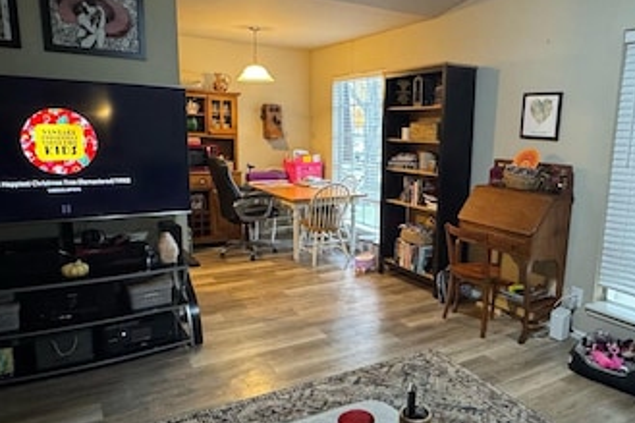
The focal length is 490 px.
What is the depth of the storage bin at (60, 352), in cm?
259.6
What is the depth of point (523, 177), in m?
3.297
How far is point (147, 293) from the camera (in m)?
2.791
